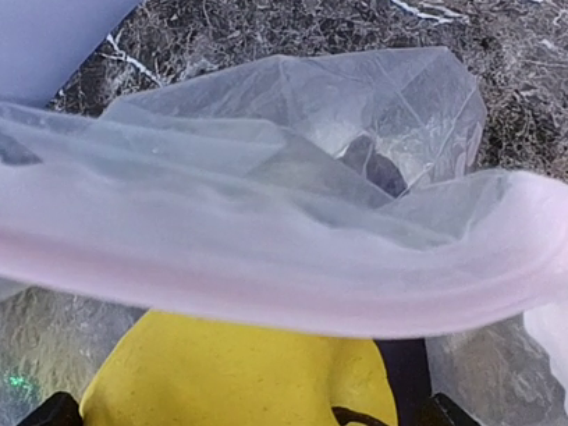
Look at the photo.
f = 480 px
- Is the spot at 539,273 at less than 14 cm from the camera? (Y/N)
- N.
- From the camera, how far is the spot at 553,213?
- Approx. 24.7 cm.
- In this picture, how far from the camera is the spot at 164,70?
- Approx. 41.5 cm.
